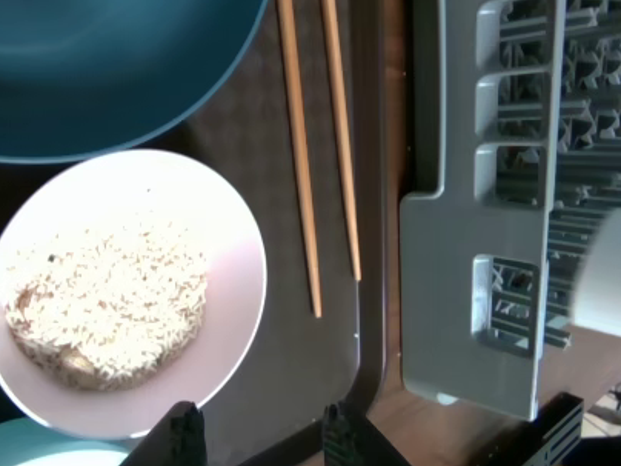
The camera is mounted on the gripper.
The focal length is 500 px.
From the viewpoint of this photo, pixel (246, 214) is 22.1 cm away.
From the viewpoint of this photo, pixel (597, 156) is 50.6 cm away.
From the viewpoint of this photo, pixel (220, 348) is 23.4 cm away.
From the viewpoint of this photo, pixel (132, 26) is 21.5 cm away.
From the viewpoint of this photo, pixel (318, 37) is 29.7 cm away.
